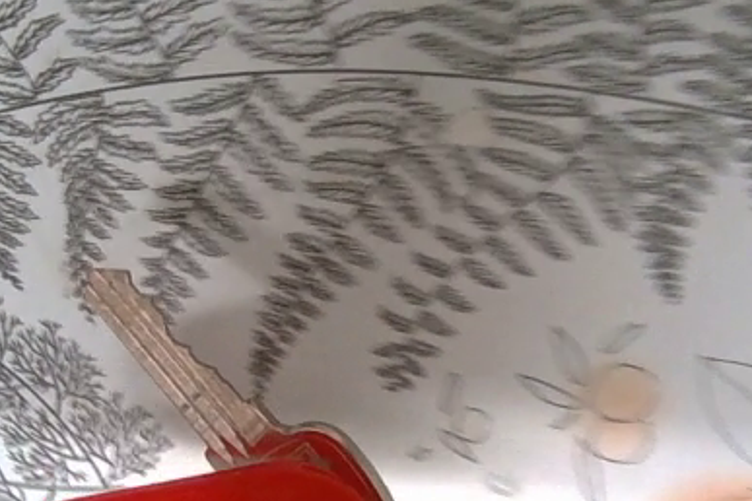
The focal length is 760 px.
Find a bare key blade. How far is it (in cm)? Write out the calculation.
Pixel: (214, 408)
Edge pixels: (88, 279), (252, 445)
Span in the image = sqrt((252 - 88)^2 + (445 - 279)^2) = 233 px
Actual span ≈ 3.8 cm
Depth = focal length * actual span / span in the image = 760 * 3.8 / 233 = 12.4 cm
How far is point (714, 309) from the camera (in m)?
0.117
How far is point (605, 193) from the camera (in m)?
0.114
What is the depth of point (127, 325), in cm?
12.4
